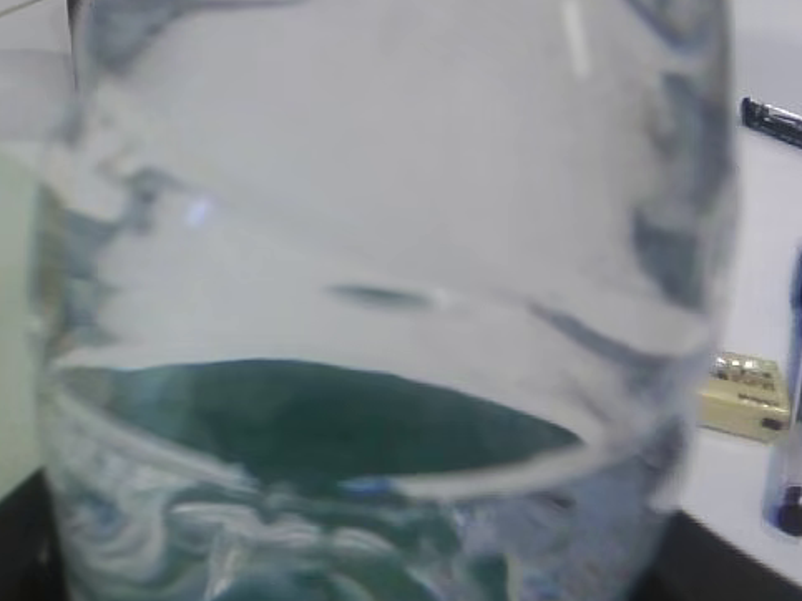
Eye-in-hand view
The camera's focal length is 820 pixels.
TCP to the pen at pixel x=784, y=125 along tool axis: 29 centimetres
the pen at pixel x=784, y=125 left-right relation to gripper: right
